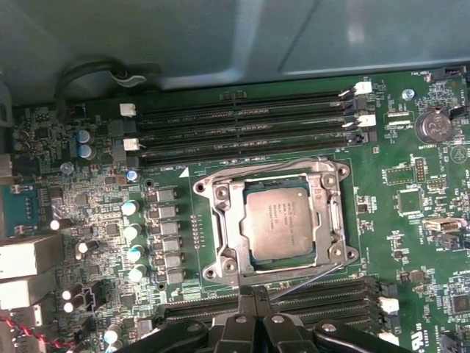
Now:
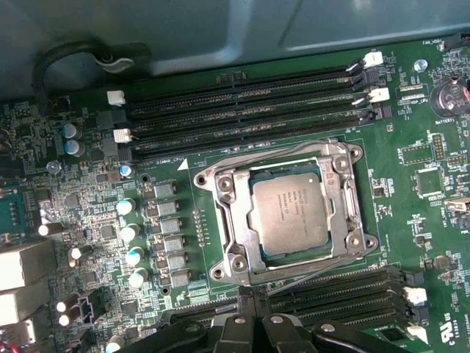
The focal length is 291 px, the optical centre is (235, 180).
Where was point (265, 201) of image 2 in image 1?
[257, 210]
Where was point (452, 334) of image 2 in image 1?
[422, 343]
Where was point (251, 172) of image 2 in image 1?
[246, 183]
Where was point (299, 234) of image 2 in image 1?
[286, 242]
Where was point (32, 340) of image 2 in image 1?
[39, 324]
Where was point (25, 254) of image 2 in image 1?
[38, 245]
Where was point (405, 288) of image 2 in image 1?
[379, 298]
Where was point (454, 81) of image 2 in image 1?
[437, 111]
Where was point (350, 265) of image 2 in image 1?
[332, 273]
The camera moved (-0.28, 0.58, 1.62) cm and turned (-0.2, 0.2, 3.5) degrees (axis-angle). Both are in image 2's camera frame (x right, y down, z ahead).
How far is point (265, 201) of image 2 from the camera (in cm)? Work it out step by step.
Same point in image 1: (257, 210)
Lens distortion: small
Without the rotation = (257, 210) rotated by (0.2, -0.2, -3.5) degrees = (258, 208)
Disparity in x = 258 - 265 = -7 px, too small to triangulate
Depth by eye ~ 16.5 cm
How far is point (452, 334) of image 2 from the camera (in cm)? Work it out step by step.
Same point in image 1: (422, 343)
Lens distortion: small
Without the rotation = (422, 343) rotated by (0.2, -0.2, -3.5) degrees = (430, 330)
Disparity in x = 430 - 452 = -22 px
Pixels from centre = 430 - 235 = 195 px
Depth = (focal length * move right - pixels from centre * move ahead) / disparity = (291 * (-0.28) - 195 * 1.62) / (-22) = (-81.48 - 315.9) / (-22) = -397.38 / (-22) = 18.1 cm
